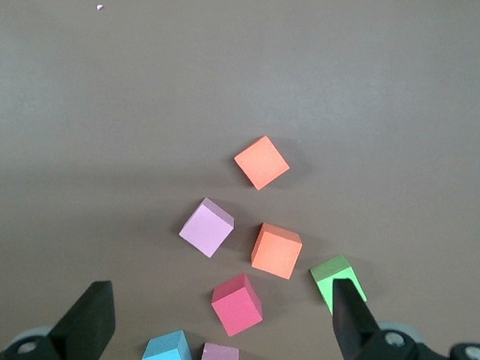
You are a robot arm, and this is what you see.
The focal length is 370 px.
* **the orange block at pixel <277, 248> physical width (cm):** 6.5
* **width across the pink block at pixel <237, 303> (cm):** 6.6
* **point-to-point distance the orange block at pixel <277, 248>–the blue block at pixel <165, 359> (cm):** 24.9
